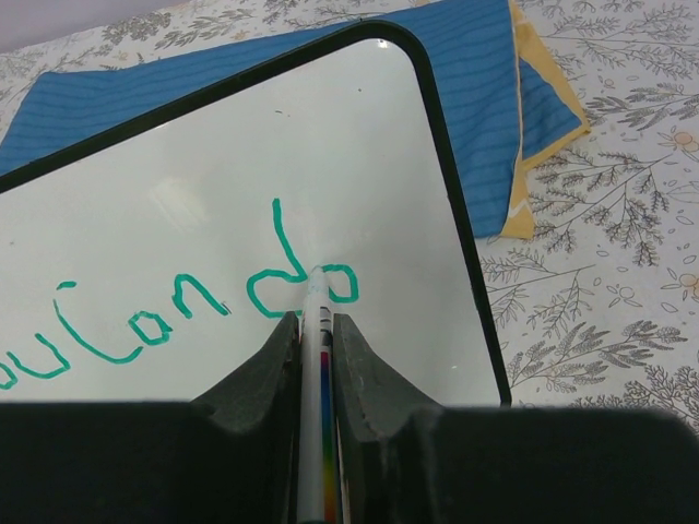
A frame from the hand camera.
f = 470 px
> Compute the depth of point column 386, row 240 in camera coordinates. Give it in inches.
Point column 386, row 240 sits about 7.6 in away.
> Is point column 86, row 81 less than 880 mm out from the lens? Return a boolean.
True
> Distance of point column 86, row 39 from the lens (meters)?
Roughly 0.498 m.
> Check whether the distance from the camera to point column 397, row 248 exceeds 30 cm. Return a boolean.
False
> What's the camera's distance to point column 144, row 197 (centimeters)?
It's about 17.6 cm away.
